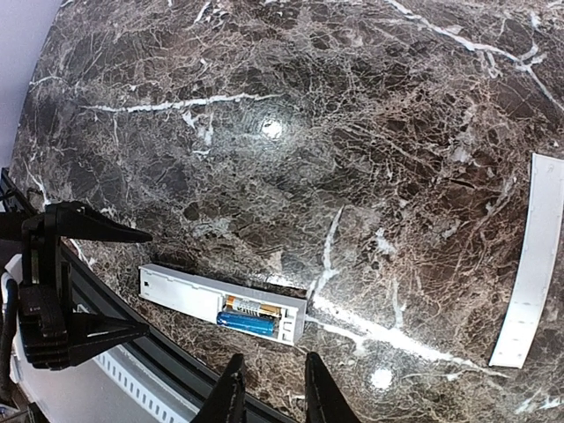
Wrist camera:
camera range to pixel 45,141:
36.7 cm
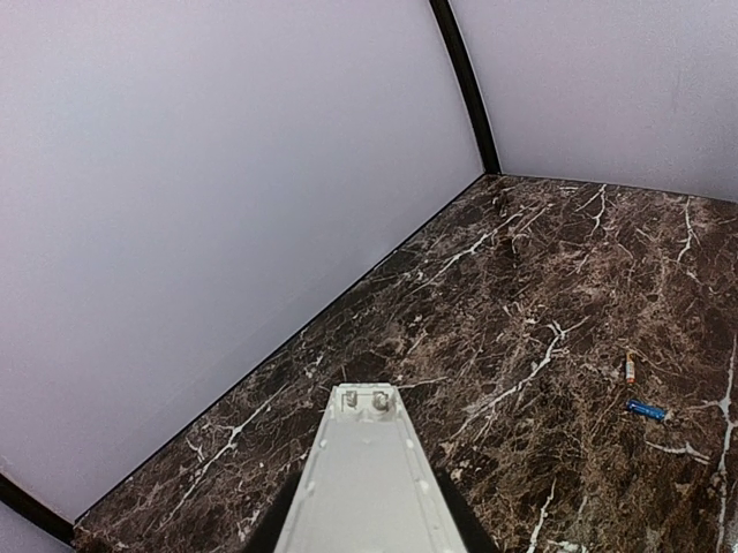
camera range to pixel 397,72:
71.1 cm
